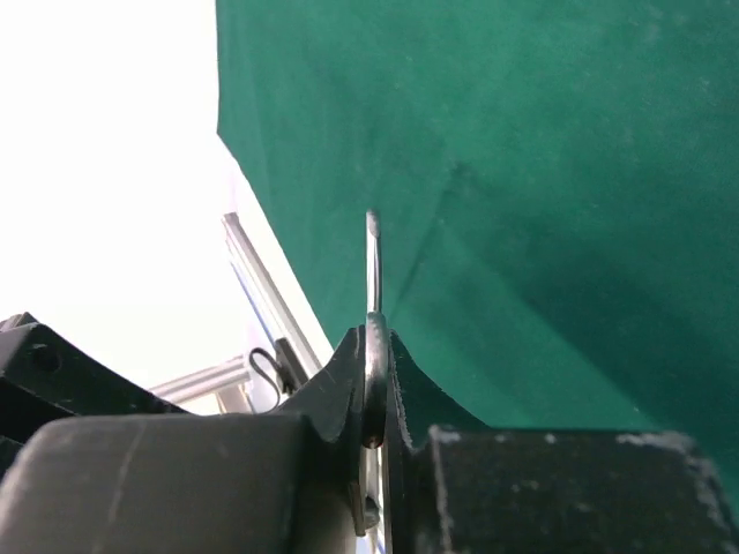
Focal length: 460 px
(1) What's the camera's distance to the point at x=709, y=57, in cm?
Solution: approximately 9.0 centimetres
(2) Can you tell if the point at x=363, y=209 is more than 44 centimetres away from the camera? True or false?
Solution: false
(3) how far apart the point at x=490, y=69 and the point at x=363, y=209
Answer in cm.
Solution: approximately 11.3 centimetres
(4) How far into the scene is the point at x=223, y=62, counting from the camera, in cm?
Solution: approximately 38.7 centimetres
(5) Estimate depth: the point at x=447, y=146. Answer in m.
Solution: approximately 0.167 metres
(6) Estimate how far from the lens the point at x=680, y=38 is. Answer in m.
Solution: approximately 0.094 metres
